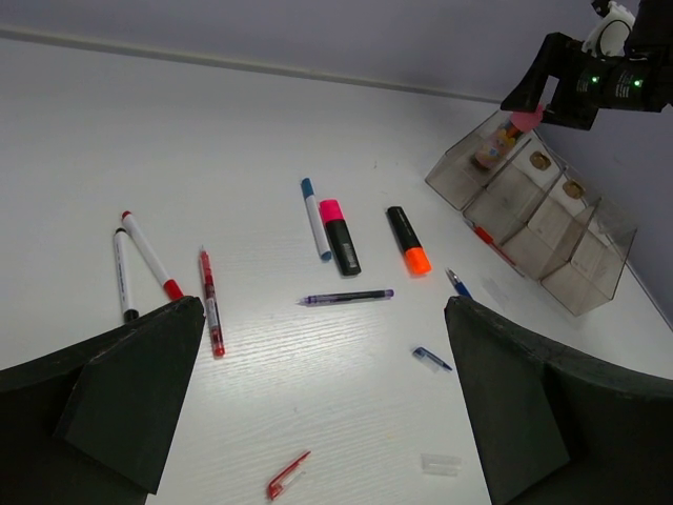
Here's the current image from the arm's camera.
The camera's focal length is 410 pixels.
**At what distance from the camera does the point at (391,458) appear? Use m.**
0.402

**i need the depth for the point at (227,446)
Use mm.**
354

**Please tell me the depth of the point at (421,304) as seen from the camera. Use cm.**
51.6

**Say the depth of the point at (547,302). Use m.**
0.607

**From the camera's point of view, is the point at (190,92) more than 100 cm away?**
No

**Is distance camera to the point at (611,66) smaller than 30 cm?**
No

